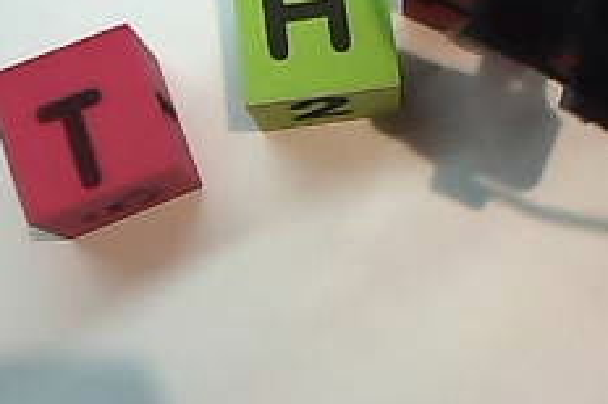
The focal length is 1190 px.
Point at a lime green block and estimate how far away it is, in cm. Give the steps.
Position in the image: (313, 6)
Edges: (239, 44), (392, 22)
Size in pixels = √((392 − 239)² + (44 − 22)²) = 155 px
Real size ≈ 5.0 cm
Distance = focal length × real size ÷ size in pixels = 1190 × 5.0 ÷ 155 = 38.4 cm
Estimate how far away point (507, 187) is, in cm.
41.7
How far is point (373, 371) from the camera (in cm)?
40.3
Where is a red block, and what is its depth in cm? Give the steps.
Position in the image: (85, 114)
Edges: (9, 164), (170, 103)
Size in pixels = √((170 − 9)² + (164 − 103)²) = 172 px
Real size ≈ 5.4 cm
Distance = focal length × real size ÷ size in pixels = 1190 × 5.4 ÷ 172 = 37.4 cm
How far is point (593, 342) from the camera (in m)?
0.403
